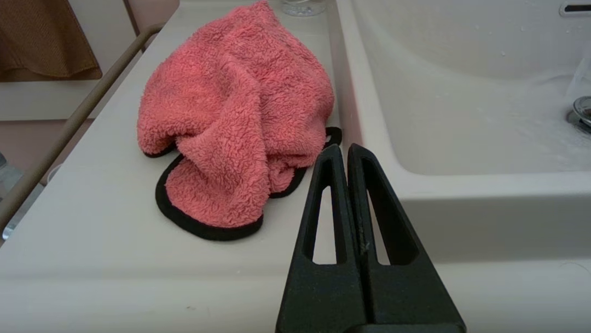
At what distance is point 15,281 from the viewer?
201 millimetres

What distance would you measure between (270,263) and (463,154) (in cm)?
24.5

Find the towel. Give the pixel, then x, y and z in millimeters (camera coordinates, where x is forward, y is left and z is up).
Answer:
[236,108], at (213, 35, 34)

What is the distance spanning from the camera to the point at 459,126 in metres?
0.388

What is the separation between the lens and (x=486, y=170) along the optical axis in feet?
1.090

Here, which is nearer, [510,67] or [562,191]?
[562,191]

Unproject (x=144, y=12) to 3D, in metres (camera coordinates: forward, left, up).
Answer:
(0.589, 0.245, 0.250)

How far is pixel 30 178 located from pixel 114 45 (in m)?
0.385

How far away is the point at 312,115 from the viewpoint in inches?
9.59

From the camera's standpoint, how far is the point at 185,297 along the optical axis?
18.4cm

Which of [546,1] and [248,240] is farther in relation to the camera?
[546,1]

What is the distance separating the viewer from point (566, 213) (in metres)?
0.168

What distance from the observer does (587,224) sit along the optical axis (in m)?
0.173

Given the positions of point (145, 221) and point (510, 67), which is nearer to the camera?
point (145, 221)

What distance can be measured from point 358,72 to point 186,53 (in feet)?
0.402

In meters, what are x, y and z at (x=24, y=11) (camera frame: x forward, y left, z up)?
(0.528, 0.388, 0.222)

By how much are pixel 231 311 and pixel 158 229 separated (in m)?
0.079

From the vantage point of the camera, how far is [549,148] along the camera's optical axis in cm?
36.2
